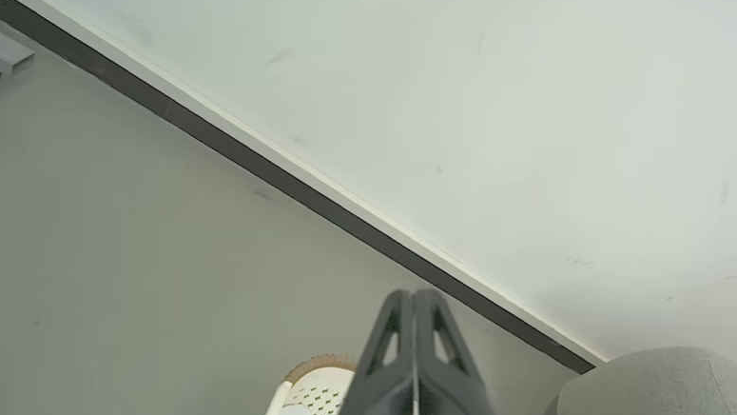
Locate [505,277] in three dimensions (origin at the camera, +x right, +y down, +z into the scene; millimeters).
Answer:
(253, 127, 827)

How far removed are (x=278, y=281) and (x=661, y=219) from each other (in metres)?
0.60

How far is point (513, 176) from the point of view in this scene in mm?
712

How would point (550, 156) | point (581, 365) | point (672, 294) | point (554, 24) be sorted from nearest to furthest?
point (554, 24) < point (550, 156) < point (672, 294) < point (581, 365)

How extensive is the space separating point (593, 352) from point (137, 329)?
828 millimetres

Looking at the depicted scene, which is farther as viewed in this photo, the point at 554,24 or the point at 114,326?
the point at 554,24

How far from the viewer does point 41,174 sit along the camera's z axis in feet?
1.91

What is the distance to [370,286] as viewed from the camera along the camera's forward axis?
0.77 m

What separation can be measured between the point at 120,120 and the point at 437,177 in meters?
0.47

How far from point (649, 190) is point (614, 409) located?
0.33m

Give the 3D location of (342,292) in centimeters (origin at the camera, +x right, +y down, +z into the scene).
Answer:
(-3.9, 13.4, 72.3)

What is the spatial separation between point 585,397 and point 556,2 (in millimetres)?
528

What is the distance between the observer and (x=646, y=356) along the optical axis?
1.961 feet

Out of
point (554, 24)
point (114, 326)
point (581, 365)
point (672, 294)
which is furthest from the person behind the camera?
point (581, 365)

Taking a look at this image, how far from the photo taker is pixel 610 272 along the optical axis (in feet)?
2.55

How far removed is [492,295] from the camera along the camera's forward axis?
0.84 meters

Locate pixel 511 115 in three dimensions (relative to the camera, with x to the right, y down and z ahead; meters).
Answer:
(0.203, -0.129, 0.660)

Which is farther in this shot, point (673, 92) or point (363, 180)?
point (363, 180)

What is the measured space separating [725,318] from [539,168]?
492mm

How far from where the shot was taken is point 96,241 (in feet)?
1.85

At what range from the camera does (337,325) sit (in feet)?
2.21

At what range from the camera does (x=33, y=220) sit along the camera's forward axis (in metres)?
0.54

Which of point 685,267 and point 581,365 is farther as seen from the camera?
point 581,365
